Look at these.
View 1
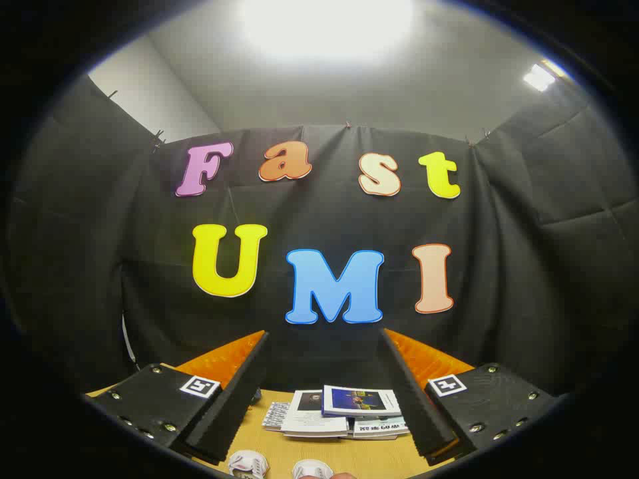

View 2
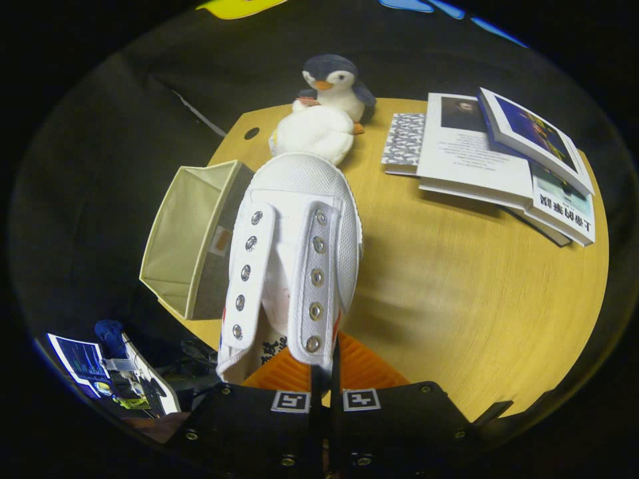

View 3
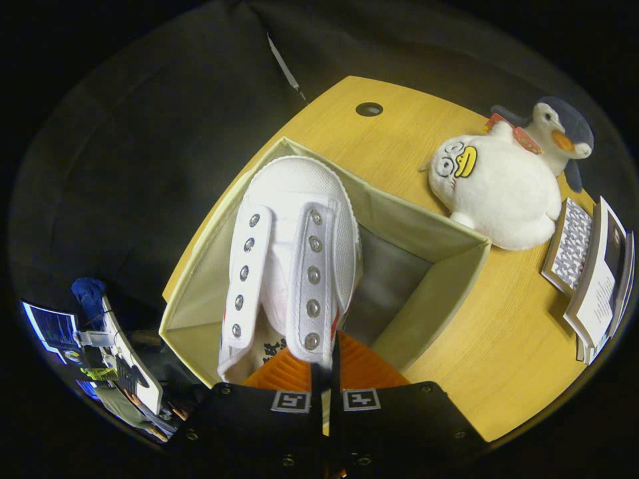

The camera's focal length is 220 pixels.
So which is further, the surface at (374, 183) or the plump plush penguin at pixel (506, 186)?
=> surface at (374, 183)
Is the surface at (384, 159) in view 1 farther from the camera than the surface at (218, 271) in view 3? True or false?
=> true
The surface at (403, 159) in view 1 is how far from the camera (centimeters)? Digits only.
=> 86.0
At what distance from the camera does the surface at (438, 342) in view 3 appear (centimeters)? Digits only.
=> 24.1
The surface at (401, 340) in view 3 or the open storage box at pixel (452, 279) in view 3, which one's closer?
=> open storage box at pixel (452, 279) in view 3
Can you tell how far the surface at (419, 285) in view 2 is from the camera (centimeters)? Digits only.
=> 30.3
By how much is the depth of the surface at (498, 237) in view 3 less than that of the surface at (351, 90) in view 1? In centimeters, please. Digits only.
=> 151.3
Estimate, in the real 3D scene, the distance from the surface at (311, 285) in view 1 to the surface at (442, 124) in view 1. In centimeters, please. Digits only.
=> 245.6
